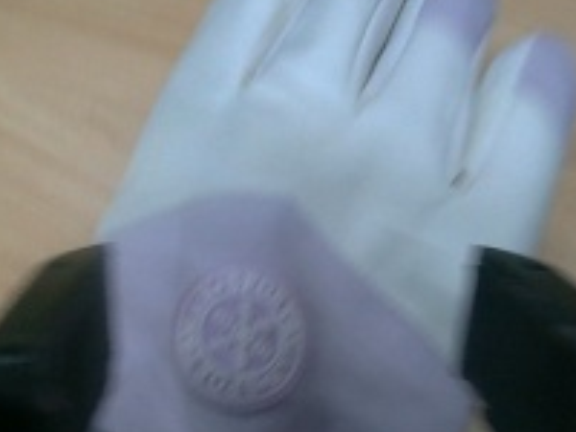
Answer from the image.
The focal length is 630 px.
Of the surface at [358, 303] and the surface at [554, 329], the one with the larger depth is the surface at [358, 303].
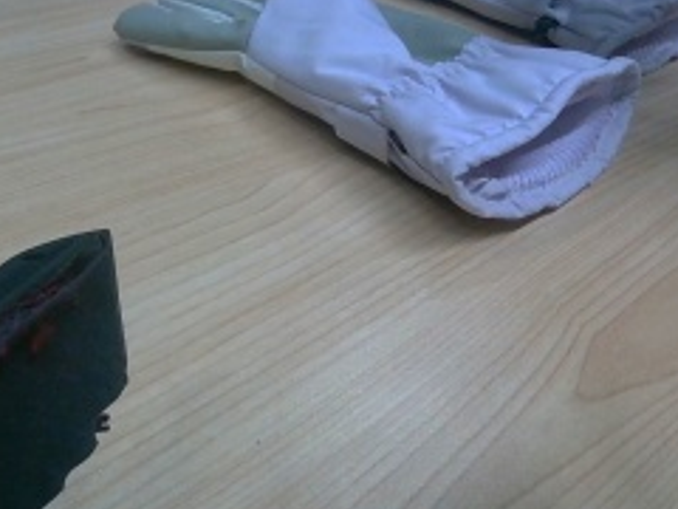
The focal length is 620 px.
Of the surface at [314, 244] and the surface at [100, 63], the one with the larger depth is the surface at [100, 63].
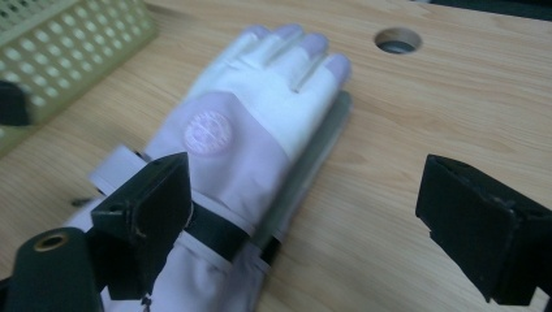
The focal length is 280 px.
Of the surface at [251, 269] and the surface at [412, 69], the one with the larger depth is the surface at [412, 69].
